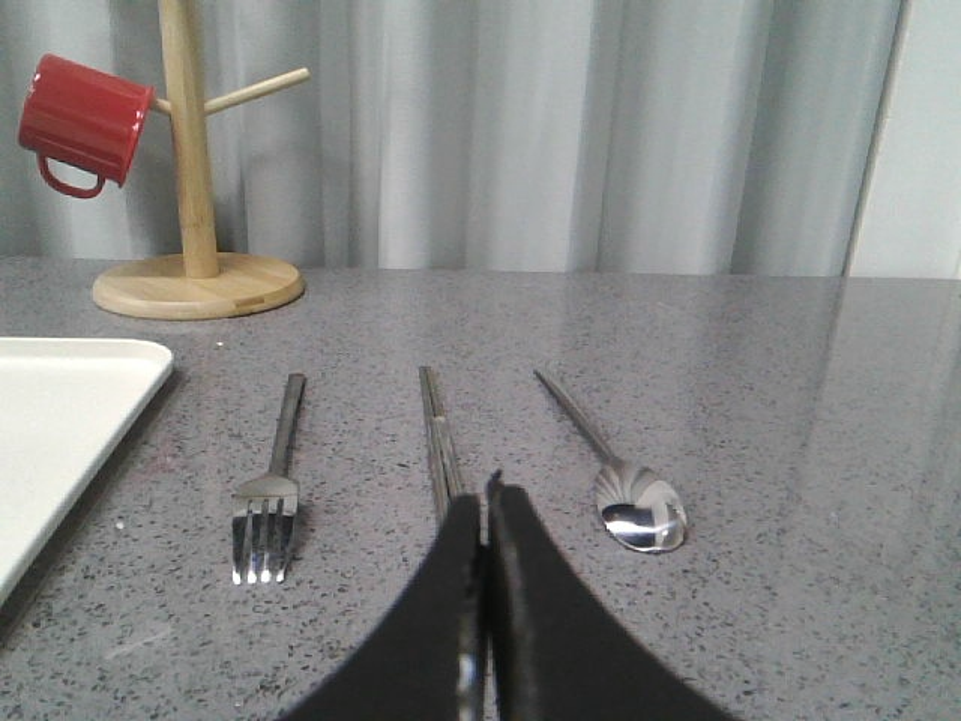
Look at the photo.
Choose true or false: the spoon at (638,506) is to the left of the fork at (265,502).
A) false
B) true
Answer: A
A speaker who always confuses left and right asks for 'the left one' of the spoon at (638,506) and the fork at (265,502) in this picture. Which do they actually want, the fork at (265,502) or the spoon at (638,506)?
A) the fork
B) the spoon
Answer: B
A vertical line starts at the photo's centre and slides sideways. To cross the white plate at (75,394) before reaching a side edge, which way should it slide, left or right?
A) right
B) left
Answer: B
